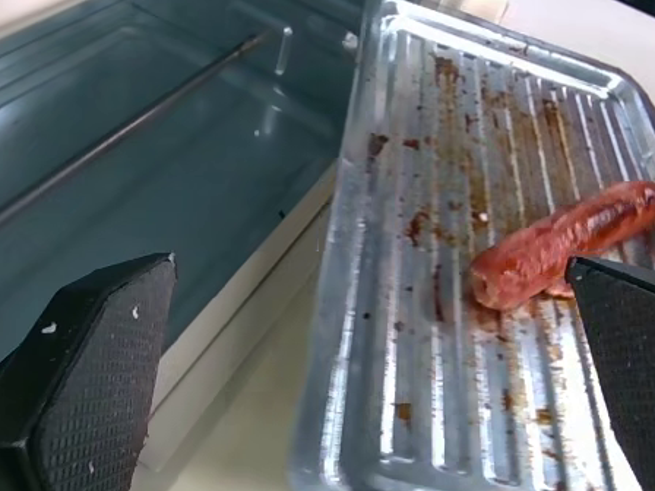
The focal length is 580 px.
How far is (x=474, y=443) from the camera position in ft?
0.48

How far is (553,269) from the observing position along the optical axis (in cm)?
17.9

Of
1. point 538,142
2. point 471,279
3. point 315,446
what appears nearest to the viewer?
point 315,446

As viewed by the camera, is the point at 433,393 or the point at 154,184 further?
the point at 154,184

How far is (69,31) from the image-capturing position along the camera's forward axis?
292mm

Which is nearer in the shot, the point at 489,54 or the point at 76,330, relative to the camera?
the point at 76,330

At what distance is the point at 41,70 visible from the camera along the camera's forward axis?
0.910 ft

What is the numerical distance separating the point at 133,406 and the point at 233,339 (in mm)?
144

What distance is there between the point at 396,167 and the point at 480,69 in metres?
0.09

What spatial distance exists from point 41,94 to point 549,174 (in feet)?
0.76

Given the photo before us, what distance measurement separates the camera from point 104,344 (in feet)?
0.24

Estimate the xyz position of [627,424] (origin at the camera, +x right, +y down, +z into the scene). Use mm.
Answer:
(44, 26, 85)

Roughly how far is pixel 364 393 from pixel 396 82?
143 mm

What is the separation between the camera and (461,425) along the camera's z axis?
0.489 feet

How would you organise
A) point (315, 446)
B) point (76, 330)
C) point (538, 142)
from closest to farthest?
1. point (76, 330)
2. point (315, 446)
3. point (538, 142)

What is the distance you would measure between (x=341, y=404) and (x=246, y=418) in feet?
0.27

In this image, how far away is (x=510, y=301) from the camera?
17.4 centimetres

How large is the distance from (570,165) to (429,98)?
6.5 cm

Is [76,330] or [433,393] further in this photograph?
[433,393]

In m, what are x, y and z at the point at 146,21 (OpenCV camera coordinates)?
(-0.102, -0.127, 0.319)

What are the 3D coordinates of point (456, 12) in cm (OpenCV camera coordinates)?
(6.2, -11.3, 27.6)

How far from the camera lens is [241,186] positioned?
278 millimetres

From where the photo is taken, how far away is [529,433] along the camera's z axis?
0.500 feet
